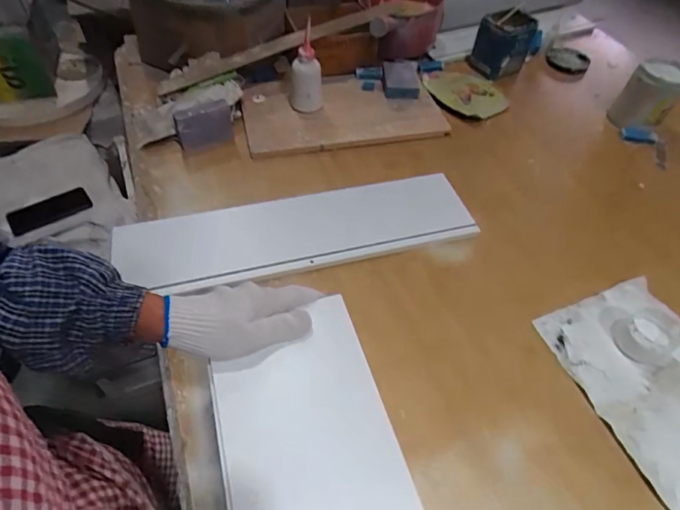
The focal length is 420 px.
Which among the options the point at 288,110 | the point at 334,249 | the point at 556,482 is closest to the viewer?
the point at 556,482

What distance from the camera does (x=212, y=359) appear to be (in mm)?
401

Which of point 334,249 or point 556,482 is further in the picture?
point 334,249

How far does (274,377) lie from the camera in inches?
15.93

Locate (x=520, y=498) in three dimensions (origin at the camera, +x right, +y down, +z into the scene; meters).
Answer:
(0.193, 0.260, 0.456)

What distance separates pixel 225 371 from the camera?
0.40 m

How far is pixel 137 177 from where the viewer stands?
0.76 meters

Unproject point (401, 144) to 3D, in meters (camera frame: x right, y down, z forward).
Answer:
(0.120, -0.219, 0.830)

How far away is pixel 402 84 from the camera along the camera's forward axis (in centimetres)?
91.3

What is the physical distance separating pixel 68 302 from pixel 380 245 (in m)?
0.42

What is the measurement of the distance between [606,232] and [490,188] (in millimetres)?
199

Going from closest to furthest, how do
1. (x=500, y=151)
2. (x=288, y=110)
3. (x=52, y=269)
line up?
(x=52, y=269) < (x=500, y=151) < (x=288, y=110)

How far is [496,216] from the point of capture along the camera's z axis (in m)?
0.73

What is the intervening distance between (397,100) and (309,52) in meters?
0.21

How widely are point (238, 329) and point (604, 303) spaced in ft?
1.74

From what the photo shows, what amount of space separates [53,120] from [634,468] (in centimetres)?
153.3

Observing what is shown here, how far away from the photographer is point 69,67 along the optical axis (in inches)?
53.33

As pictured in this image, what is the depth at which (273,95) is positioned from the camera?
0.90m

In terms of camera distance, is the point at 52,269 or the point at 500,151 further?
the point at 500,151

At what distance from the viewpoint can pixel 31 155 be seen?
1.09 m

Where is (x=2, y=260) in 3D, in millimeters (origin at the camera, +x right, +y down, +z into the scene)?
(-273, 4, 341)

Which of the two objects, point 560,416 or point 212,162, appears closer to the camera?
point 560,416

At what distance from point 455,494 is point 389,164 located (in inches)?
22.17
